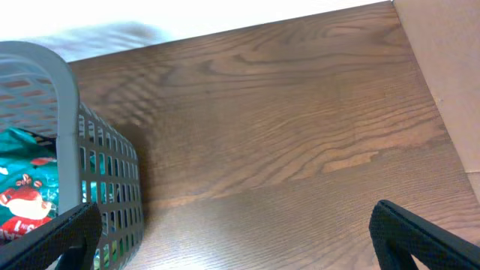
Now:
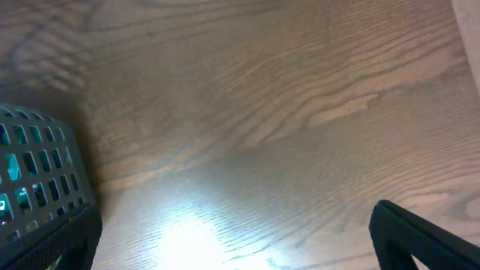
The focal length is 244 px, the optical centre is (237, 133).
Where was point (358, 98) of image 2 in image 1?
[363, 153]
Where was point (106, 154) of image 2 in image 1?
[159, 178]
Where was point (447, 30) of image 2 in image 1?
[429, 109]
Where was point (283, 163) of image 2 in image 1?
[301, 200]
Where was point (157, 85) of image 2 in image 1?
[207, 128]
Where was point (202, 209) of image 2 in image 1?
[231, 234]
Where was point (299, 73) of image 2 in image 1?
[317, 130]
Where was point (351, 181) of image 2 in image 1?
[359, 222]
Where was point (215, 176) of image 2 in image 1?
[245, 205]
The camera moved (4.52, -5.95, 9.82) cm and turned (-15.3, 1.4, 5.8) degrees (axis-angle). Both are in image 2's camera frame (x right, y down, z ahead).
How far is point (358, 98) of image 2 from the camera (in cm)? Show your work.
In image 1: (363, 153)
Lens distortion: small
Corrected for the turn = (363, 153) rotated by (15.3, -1.4, -5.8) degrees = (356, 75)
Disparity in y = 75 - 98 = -23 px
Pixels from centre = 75 - 133 = -58 px
Depth = (focal length * move down - pixels from centre * move ahead) / disparity = (244 * (-5.95) - (-58) * 9.82) / (-23) = (-1451.8 - (-569.56)) / (-23) = -882.24 / (-23) = 38.4 cm
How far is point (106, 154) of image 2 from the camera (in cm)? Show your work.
In image 1: (159, 178)
Lens distortion: small
Corrected for the turn = (159, 178) rotated by (15.3, -1.4, -5.8) degrees = (155, 120)
Disparity in x = 155 - 106 = 49 px
Pixels from centre = 155 - 237 = -82 px
Depth = (focal length * move right - pixels from centre * move ahead) / disparity = (244 * 4.52 - (-82) * 9.82) / 49 = (1102.88 - (-805.24)) / 49 = 1908.12 / 49 = 38.9 cm
